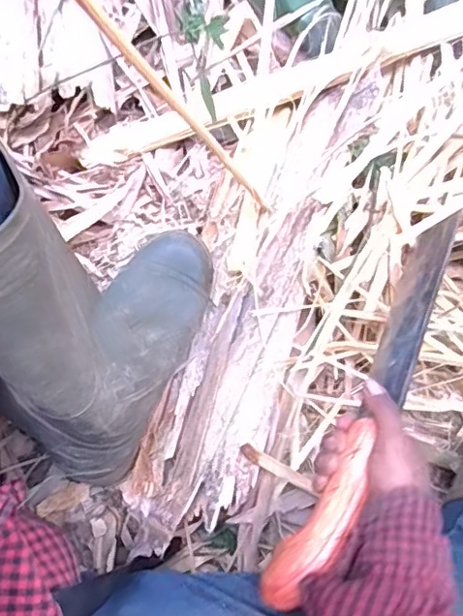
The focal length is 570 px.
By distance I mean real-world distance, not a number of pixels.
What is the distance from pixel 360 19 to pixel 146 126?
0.290 meters

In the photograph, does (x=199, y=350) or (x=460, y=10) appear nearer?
(x=199, y=350)

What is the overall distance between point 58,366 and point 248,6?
60.3 cm

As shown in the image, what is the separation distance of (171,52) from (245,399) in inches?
18.63

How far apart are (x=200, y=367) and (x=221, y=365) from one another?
0.100 ft

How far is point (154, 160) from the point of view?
68.8 centimetres

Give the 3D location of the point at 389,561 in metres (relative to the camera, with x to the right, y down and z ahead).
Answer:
(0.097, 0.155, 0.343)

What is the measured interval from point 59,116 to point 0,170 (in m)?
0.420

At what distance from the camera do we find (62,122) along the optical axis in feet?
2.224

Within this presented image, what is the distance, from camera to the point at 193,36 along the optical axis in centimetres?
75.3

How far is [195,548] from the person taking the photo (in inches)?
21.00

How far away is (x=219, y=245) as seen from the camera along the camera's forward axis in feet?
2.008

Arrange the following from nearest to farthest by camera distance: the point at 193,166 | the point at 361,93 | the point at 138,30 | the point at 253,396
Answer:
the point at 253,396
the point at 361,93
the point at 193,166
the point at 138,30

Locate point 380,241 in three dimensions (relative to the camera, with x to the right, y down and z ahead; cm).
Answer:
(14.6, -6.5, 56.4)

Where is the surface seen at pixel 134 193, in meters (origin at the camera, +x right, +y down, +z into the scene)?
(-0.113, -0.132, 0.657)

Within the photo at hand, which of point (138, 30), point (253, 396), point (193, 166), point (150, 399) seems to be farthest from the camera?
point (138, 30)

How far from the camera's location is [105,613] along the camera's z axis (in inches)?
15.43

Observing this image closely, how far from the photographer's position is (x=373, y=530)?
1.181 feet

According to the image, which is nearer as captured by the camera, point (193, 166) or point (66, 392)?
point (66, 392)

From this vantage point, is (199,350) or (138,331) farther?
(199,350)

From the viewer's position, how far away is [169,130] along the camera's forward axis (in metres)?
0.687

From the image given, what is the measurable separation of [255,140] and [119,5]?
0.283m

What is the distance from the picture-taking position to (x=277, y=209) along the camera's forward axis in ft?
1.985
